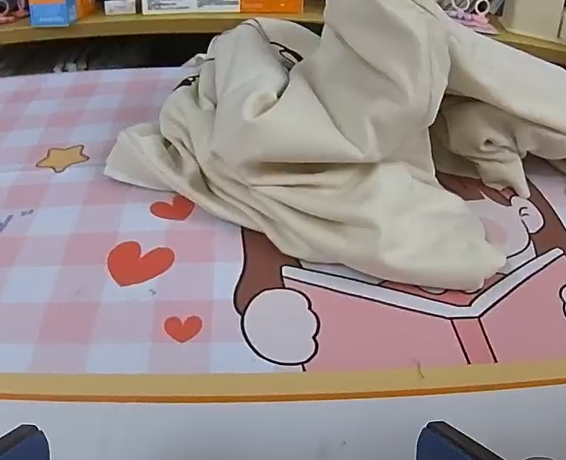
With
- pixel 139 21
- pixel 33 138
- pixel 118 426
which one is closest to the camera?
pixel 118 426

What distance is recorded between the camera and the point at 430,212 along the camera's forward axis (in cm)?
27.3

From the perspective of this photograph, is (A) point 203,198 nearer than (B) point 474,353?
No

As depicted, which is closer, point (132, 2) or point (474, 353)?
point (474, 353)

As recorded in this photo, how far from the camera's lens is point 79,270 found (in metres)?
0.27

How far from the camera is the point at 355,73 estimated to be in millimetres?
258

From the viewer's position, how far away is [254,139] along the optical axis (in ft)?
0.84

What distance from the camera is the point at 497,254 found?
270 millimetres

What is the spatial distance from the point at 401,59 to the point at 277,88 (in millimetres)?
62

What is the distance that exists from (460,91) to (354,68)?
2.89 inches

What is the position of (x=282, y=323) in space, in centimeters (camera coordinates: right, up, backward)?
(0.0, -4.1, -24.6)

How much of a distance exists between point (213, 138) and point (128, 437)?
0.15 meters

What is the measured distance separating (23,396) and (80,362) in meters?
0.03

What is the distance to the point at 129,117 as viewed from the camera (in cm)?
40.1

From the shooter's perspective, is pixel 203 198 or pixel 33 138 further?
pixel 33 138

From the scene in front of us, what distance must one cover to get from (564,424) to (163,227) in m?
0.22

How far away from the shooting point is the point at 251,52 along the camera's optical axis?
1.004 feet

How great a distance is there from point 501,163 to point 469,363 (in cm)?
15.0

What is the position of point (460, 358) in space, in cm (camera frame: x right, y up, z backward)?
(7.8, -5.4, -23.4)

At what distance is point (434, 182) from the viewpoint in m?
0.30

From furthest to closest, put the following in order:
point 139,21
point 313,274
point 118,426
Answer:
1. point 139,21
2. point 313,274
3. point 118,426

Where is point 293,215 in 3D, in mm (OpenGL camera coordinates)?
(5, 7, -271)

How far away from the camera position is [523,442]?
19.8 centimetres
